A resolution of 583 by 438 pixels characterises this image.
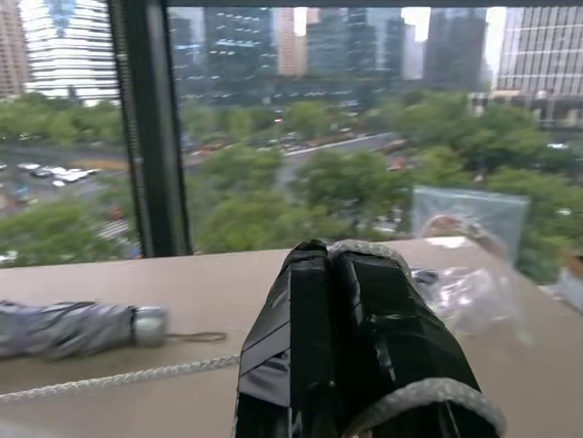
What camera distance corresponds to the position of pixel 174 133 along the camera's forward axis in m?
0.873

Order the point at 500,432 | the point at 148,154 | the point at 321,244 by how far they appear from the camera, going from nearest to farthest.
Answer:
the point at 500,432 < the point at 321,244 < the point at 148,154

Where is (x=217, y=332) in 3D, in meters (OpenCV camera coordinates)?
(-0.075, 0.114, 0.404)

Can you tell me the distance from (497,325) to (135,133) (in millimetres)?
736

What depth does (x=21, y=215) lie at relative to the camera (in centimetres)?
93.1

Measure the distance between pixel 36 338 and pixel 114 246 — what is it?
2.020 ft

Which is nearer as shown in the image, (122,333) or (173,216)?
(122,333)

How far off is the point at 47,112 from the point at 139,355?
0.736 meters

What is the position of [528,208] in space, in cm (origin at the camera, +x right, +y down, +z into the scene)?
(61.1, -2.8, 103.8)

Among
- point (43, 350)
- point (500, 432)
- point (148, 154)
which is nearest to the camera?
point (500, 432)

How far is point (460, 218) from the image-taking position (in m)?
1.023

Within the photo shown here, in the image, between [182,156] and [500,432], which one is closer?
[500,432]

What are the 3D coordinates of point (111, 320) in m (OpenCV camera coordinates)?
(-0.169, 0.096, 0.375)

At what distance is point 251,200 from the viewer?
3.330ft

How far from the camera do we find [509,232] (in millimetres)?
1024

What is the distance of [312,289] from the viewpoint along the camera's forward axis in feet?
0.235

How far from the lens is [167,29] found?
0.841m

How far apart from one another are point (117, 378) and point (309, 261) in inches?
12.59

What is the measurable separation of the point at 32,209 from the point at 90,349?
715 mm

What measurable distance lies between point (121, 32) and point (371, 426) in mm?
914

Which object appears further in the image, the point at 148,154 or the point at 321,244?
the point at 148,154

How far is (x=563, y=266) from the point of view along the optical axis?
42.63 inches

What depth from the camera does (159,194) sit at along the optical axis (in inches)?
32.65
